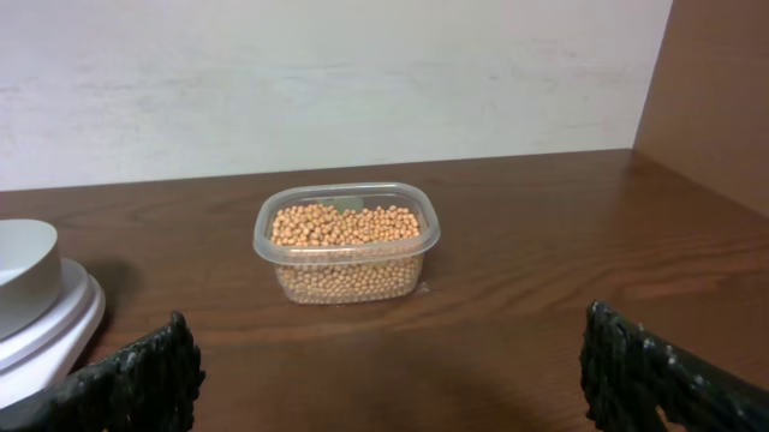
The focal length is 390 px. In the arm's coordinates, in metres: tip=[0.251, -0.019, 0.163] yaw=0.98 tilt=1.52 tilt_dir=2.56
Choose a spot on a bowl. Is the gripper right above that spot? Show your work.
Bowl: at (30, 262)
Where the gripper would land: below the image
Gap right in the image ≈ -0.250 m
Gap up in the image ≈ 0.155 m
Image right, in the arm's axes = (cos(yaw), sin(yaw)) = (cos(0.98), sin(0.98)) = (0.557, 0.830)
Image up, in the arm's axes = (-sin(yaw), cos(yaw)) = (-0.830, 0.557)
Move = gap right × image right + gap up × image up = -0.250 × (0.557, 0.830) + 0.155 × (-0.830, 0.557) = (-0.268, -0.121) m
Goal = tip + move = (0.251, -0.019) + (-0.268, -0.121) = (-0.017, -0.140) m
Length of the move = √((-0.268)² + (-0.121)²) = 0.294 m
Lined up (within 0.02 m)? 0.294 ≥ 0.02, so no
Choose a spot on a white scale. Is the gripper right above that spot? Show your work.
White scale: at (41, 349)
Where the gripper would land: below the image
Gap right in the image ≈ -0.248 m
Gap up in the image ≈ 0.131 m
Image right, in the arm's axes = (cos(yaw), sin(yaw)) = (cos(0.98), sin(0.98)) = (0.557, 0.830)
Image up, in the arm's axes = (-sin(yaw), cos(yaw)) = (-0.830, 0.557)
Move = gap right × image right + gap up × image up = -0.248 × (0.557, 0.830) + 0.131 × (-0.830, 0.557) = (-0.247, -0.133) m
Goal = tip + move = (0.251, -0.019) + (-0.247, -0.133) = (0.004, -0.152) m
Length of the move = √((-0.247)² + (-0.133)²) = 0.281 m
Lined up (within 0.02 m)? 0.281 ≥ 0.02, so no
